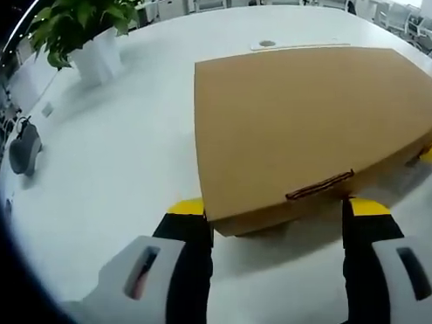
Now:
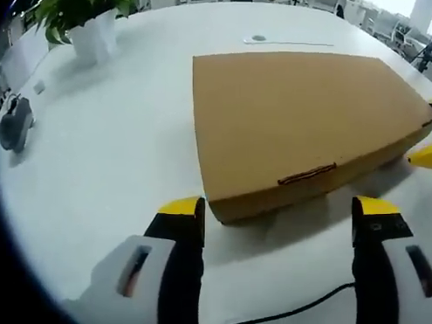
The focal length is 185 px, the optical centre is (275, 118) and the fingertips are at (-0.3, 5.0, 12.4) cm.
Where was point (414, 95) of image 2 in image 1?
out of view
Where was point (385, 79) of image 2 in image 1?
[401, 70]
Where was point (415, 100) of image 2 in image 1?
out of view
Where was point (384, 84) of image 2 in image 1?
[400, 76]
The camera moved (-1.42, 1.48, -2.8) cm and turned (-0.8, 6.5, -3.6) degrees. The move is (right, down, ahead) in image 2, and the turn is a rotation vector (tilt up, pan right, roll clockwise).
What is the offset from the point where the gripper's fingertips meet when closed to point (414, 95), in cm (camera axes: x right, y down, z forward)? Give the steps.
Same point in image 1: out of view, so can't triangulate
Depth by eye ≈ 20.9 cm
Right of the camera ≈ 20.2 cm
Down from the camera ≈ -3.4 cm
From the fingertips = (right, down, depth) - fingertips = (20.2, -3.4, 20.9) - (-0.3, 5.0, 12.4) = (20.5, -8.4, 8.5) cm
Between the fingers? no
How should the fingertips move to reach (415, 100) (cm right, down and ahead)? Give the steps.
Same point in image 1: out of view, so can't triangulate
Depth by eye ≈ 19.9 cm
Right of the camera ≈ 19.4 cm
Down from the camera ≈ -2.5 cm
From the fingertips = (right, down, depth) - fingertips = (19.4, -2.5, 19.9) - (-0.3, 5.0, 12.4) = (19.7, -7.5, 7.5) cm
Between the fingers? no
